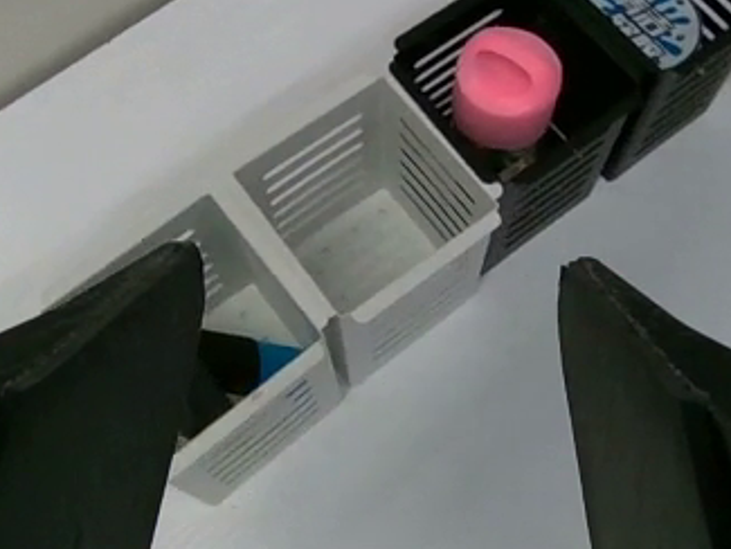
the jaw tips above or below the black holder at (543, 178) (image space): below
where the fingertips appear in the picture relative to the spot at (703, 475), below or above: above
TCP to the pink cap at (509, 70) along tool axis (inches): 6.5
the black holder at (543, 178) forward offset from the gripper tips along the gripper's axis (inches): 5.9
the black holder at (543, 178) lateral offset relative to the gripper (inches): right 2.3
